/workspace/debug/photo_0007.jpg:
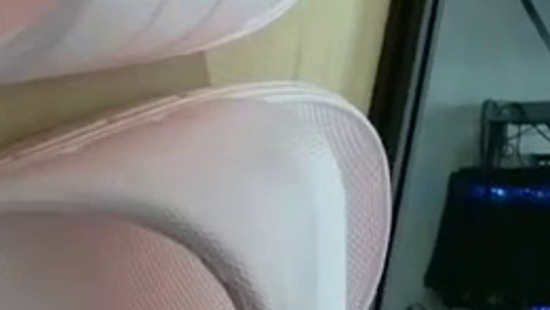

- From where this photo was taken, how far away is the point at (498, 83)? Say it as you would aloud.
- two hundred eighty-five centimetres
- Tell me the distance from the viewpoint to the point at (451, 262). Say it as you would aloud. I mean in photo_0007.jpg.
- two hundred thirty-four centimetres
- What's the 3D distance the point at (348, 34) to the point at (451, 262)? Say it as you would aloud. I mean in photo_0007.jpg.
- two hundred twelve centimetres
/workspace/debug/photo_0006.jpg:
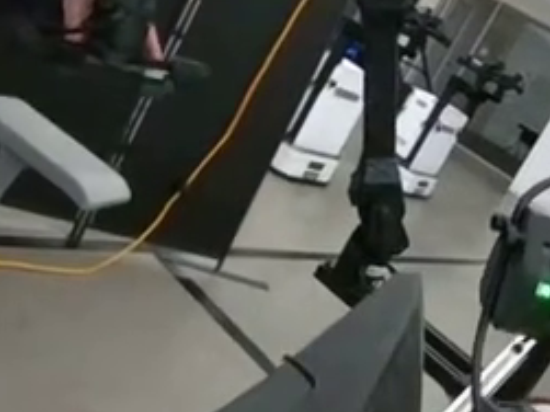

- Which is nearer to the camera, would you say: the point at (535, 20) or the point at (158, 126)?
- the point at (158, 126)
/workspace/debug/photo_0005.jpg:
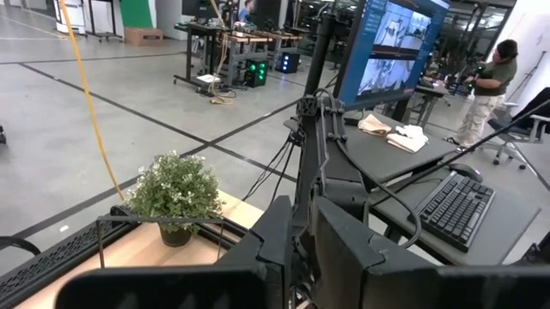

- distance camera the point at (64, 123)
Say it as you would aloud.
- two hundred seventy-five centimetres
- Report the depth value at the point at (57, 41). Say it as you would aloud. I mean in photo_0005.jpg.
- five hundred eleven centimetres
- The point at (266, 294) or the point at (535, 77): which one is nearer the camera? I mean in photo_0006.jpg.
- the point at (266, 294)
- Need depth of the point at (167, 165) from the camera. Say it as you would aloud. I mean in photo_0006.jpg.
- two hundred forty-four centimetres
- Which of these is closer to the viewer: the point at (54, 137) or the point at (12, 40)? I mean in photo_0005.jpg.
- the point at (54, 137)
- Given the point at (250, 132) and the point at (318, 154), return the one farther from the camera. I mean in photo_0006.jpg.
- the point at (318, 154)
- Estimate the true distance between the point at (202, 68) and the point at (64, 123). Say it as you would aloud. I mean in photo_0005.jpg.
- two hundred thirty-seven centimetres
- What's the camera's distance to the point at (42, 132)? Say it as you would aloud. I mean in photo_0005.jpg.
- two hundred fifty-four centimetres
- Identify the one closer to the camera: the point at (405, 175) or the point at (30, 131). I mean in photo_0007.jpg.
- the point at (30, 131)
